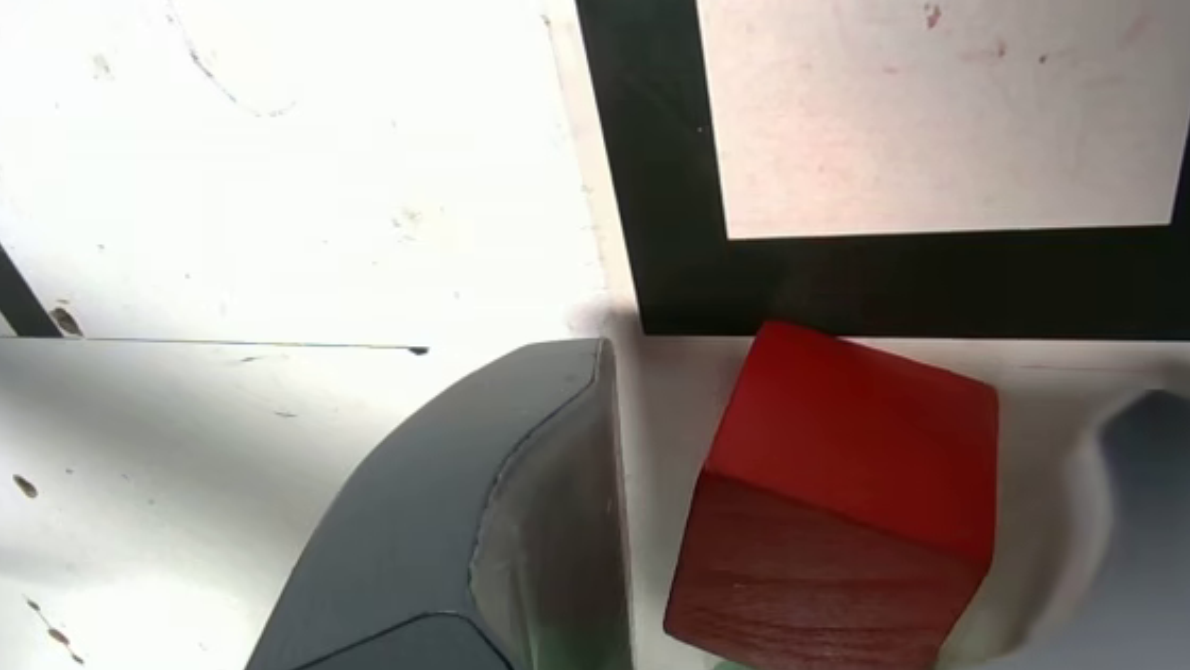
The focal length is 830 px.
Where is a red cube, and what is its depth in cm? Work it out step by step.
Position in the image: (836, 551)
Opposite edges: (699, 475), (991, 560)
Apparent size = √((991 − 699)² + (560 − 475)²) = 304 px
Actual size ≈ 3.9 cm
Distance = focal length × actual size ÷ apparent size = 830 × 3.9 ÷ 304 = 10.6 cm
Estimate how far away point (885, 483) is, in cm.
11.3
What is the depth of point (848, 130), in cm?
11.9
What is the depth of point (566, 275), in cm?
15.1
